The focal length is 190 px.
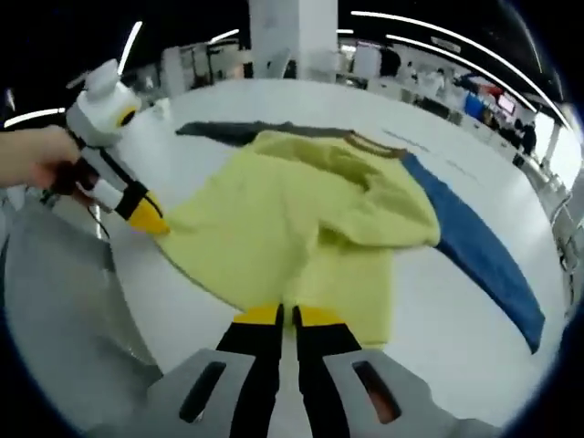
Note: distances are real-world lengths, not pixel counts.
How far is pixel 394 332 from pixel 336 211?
0.14 metres

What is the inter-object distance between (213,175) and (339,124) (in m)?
0.32

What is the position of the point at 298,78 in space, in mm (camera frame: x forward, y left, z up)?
(2214, -143, 2005)

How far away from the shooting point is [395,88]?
1574 millimetres

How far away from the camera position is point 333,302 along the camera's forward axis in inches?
5.67

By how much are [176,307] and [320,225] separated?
0.17 m

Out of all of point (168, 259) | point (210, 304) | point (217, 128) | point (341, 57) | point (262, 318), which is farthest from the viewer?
point (341, 57)

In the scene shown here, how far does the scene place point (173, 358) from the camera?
0.363ft

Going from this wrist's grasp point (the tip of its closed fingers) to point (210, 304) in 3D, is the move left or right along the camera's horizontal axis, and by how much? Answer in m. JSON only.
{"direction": "left", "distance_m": 0.080}

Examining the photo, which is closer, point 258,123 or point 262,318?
point 262,318

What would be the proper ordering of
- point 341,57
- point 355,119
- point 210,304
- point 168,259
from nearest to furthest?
point 210,304
point 168,259
point 355,119
point 341,57

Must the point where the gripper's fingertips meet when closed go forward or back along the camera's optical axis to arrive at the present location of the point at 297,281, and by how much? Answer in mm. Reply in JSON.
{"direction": "forward", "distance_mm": 24}

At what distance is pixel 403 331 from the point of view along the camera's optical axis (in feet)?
0.40

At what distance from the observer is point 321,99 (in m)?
0.62

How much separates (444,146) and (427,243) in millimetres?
405

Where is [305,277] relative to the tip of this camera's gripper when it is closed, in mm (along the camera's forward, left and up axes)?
(27, -2, 7)

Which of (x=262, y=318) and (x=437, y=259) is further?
(x=437, y=259)

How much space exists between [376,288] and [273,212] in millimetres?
135

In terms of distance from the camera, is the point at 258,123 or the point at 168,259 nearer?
the point at 168,259

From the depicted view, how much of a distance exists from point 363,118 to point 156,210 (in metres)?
0.53

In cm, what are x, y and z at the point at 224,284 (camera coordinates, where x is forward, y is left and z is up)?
(16.0, 5.8, -5.8)

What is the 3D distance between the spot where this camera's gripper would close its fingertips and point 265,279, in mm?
47

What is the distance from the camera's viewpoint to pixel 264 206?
22.4 cm

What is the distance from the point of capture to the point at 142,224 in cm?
16.4

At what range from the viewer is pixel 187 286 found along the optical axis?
0.16m

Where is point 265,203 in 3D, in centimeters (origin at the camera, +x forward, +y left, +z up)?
(22.9, 2.8, 1.9)

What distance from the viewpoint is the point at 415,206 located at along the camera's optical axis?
7.80 inches
